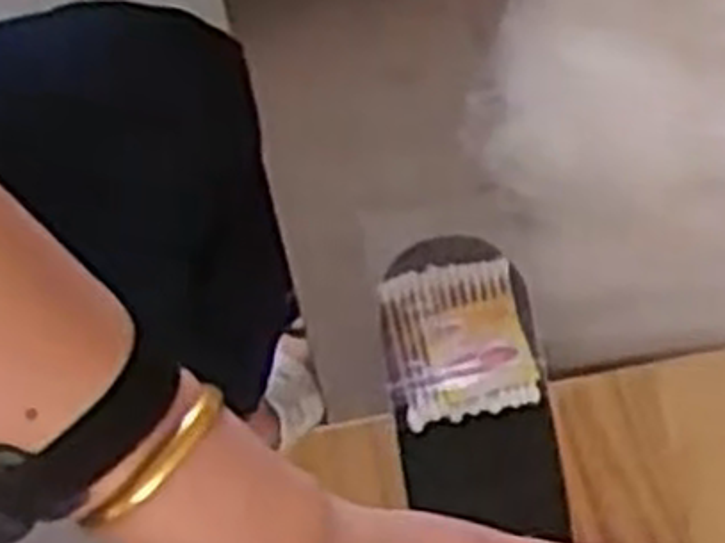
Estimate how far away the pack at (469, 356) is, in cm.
55.3
